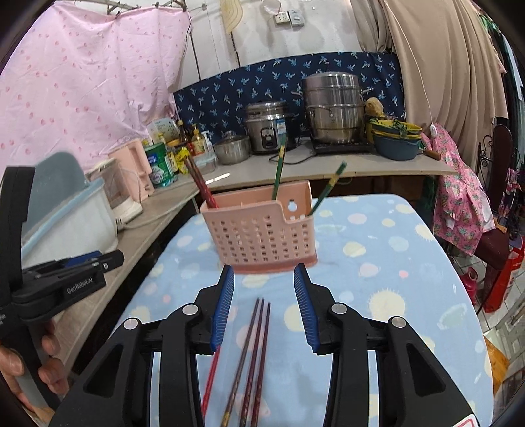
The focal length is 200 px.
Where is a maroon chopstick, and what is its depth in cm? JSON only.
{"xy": [265, 341], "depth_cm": 25.8}
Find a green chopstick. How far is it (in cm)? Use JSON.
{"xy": [336, 175], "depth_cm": 25.4}
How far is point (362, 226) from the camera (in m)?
0.431
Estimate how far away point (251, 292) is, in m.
0.345
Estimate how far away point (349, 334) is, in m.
0.060
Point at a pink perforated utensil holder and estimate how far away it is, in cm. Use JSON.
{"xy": [258, 233], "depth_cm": 34.0}
